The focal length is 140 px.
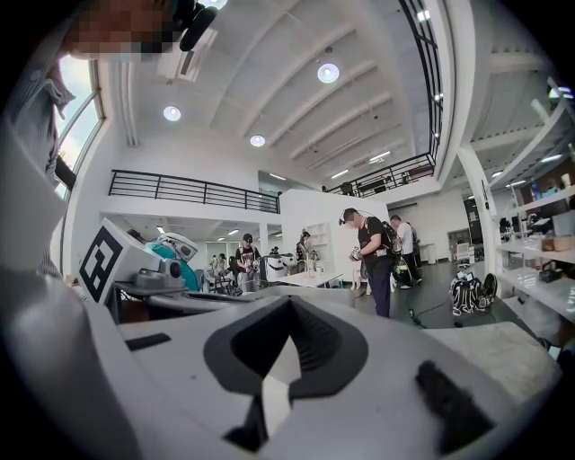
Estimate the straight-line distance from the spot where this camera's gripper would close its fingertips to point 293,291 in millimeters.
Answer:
485

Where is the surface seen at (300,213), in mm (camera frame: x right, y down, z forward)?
(373, -588, 4864)

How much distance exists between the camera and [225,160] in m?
4.718

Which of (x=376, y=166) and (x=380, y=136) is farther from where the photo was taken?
(x=376, y=166)

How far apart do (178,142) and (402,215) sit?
28.631ft

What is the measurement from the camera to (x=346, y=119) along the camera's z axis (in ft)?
14.455

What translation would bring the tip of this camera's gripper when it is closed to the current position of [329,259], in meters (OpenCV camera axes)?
(1.173, 0.831, 3.807)

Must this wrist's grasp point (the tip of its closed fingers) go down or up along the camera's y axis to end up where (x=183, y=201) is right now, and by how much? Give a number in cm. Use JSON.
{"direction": "up", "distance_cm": 92.3}

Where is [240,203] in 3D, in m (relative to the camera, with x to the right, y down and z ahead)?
(-1.867, -0.980, 4.857)

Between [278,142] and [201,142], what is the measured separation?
136.50 inches

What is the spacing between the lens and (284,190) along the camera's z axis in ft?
24.481

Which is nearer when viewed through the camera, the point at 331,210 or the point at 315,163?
the point at 331,210

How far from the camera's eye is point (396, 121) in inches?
158.97

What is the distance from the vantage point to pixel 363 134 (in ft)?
16.909

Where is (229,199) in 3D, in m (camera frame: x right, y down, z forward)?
(-2.213, -1.086, 4.648)

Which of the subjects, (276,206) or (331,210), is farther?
(276,206)

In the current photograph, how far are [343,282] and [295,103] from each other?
20.780ft

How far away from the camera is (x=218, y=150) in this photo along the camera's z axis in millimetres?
4575

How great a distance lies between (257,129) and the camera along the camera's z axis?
5.024 meters

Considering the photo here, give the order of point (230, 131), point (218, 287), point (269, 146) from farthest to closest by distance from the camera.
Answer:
point (269, 146) > point (230, 131) > point (218, 287)

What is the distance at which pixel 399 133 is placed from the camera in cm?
464.2

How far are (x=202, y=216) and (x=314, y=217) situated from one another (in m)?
3.616

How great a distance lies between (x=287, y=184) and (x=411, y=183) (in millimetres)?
5885

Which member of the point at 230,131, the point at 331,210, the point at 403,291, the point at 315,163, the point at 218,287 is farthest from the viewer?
the point at 315,163

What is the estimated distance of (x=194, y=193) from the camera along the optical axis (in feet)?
12.642

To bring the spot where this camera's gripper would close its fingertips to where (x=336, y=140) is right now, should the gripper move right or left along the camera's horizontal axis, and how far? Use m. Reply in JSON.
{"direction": "right", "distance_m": 2.250}

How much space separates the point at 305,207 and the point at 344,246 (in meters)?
1.955
